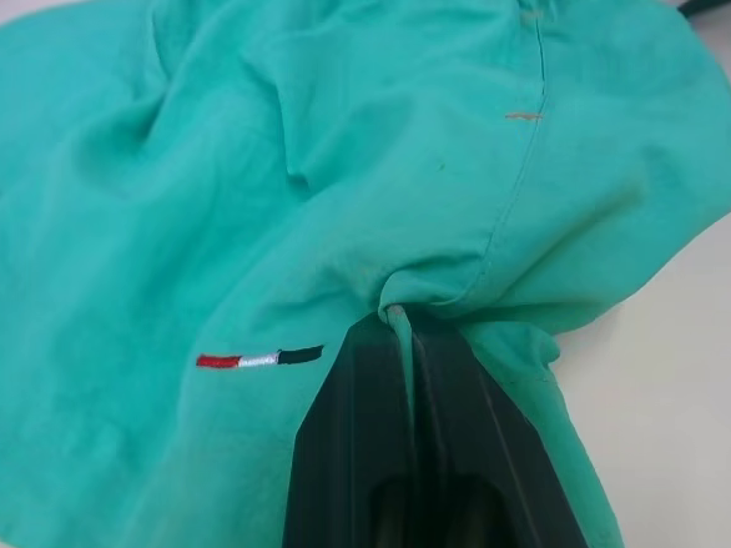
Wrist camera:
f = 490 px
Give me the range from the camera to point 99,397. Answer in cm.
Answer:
12.8
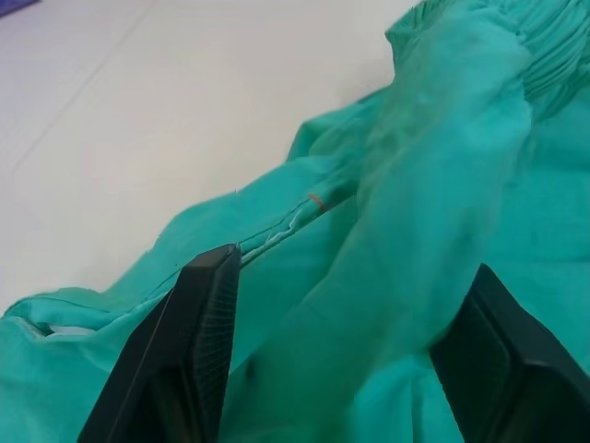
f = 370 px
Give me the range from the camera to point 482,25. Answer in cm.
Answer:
8.5
